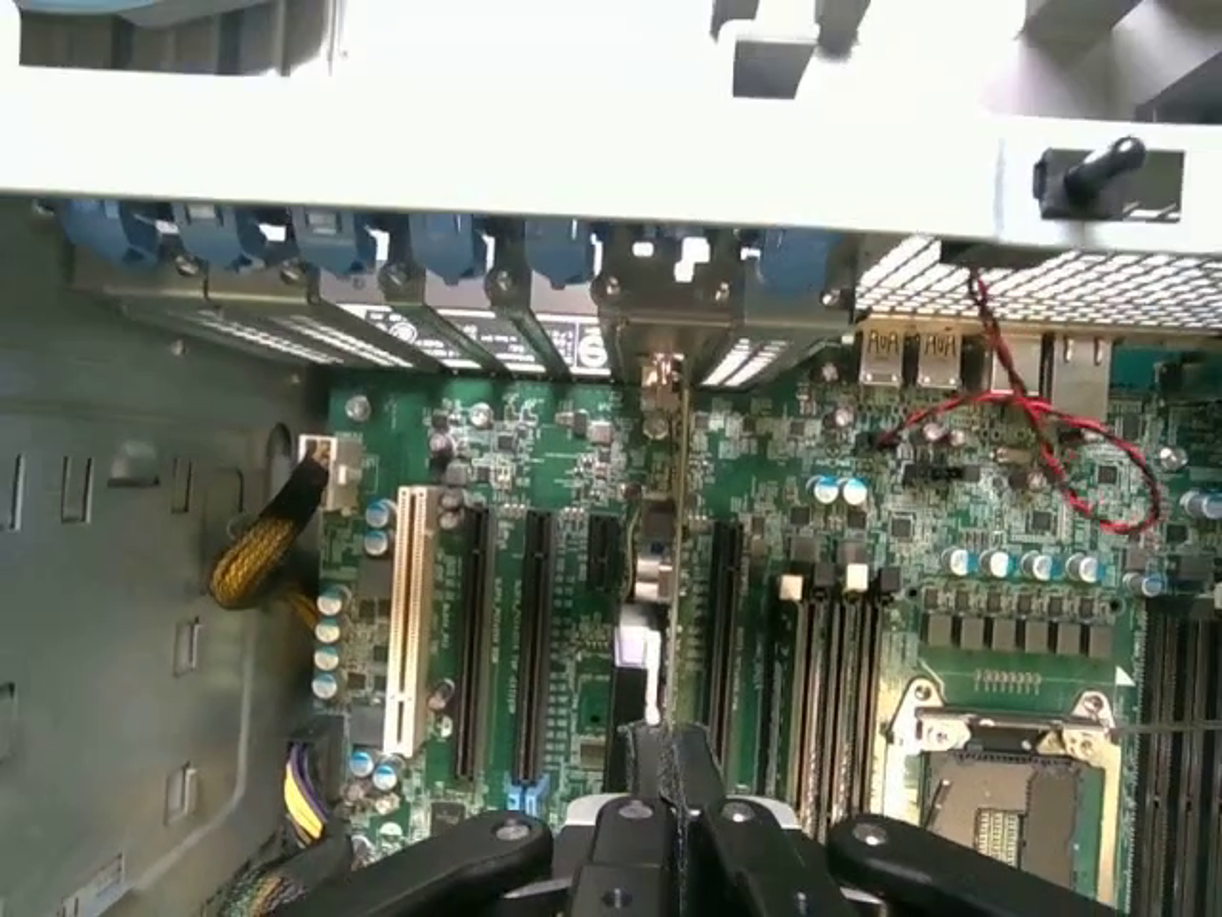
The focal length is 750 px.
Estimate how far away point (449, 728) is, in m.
0.252
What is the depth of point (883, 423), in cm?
24.9
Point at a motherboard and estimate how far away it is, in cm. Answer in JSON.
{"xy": [898, 631], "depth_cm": 24.8}
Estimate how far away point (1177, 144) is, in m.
0.099
